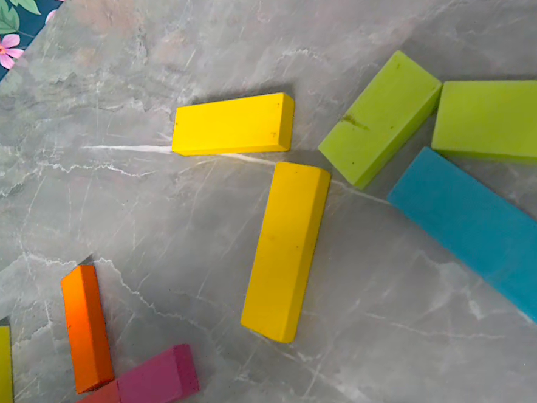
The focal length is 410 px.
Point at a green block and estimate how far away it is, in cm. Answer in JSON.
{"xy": [396, 101], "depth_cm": 19.9}
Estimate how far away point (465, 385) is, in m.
0.18
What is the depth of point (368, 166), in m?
0.20
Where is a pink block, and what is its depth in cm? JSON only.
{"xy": [162, 380], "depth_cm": 26.3}
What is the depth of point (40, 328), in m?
0.38
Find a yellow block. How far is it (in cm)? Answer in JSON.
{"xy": [296, 205], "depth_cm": 22.4}
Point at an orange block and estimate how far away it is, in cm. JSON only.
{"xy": [81, 287], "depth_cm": 33.0}
